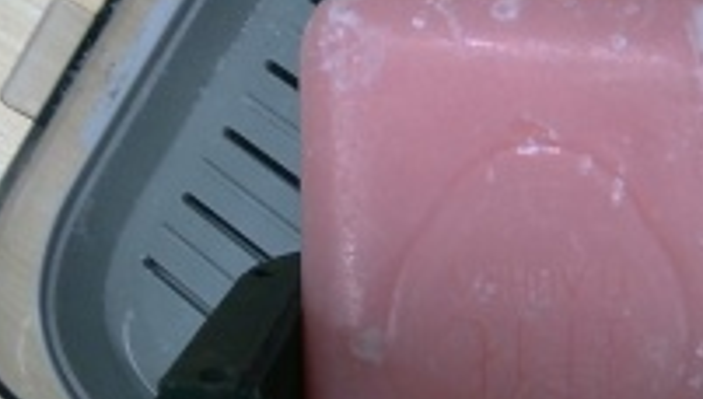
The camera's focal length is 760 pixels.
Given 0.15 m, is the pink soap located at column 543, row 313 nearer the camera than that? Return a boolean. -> True
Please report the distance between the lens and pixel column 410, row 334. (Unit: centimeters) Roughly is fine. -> About 8 cm.
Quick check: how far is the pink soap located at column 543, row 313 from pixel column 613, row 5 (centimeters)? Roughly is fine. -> About 3 cm.
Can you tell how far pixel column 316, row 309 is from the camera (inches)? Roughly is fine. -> About 3 in.
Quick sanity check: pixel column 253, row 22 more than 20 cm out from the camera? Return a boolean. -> False
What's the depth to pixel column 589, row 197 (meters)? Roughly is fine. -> About 0.07 m.
